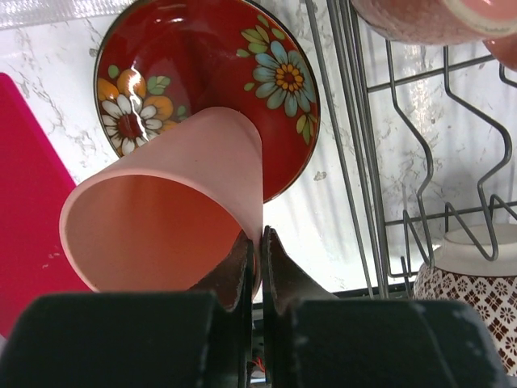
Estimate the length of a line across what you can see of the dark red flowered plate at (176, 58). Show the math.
Real size ≈ 15.0 cm
Opposite edges: (99, 53), (319, 119)
Size in pixels = √((319 − 99)² + (119 − 53)²) = 230 px
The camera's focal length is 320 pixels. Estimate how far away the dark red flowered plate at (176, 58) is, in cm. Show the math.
Distance = focal length × real size ÷ size in pixels = 320 × 15.0 ÷ 230 = 20.9 cm
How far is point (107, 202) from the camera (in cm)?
14.6
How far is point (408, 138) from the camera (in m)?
0.232
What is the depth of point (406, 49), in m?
0.200
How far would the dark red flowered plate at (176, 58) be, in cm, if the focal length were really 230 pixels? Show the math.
Distance = focal length × real size ÷ size in pixels = 230 × 15.0 ÷ 230 = 15.0 cm
